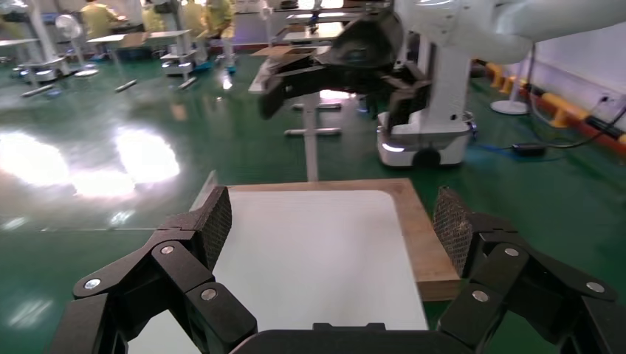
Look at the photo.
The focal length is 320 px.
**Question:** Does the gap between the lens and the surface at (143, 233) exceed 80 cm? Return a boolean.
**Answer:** True

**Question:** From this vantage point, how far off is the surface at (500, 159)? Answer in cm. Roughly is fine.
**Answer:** 205 cm

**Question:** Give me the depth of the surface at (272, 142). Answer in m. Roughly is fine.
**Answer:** 2.48 m

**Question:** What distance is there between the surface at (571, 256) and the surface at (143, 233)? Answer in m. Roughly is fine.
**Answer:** 2.08 m

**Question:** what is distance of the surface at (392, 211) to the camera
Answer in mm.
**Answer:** 815 mm

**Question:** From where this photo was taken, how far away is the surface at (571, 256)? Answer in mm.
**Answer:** 1423 mm

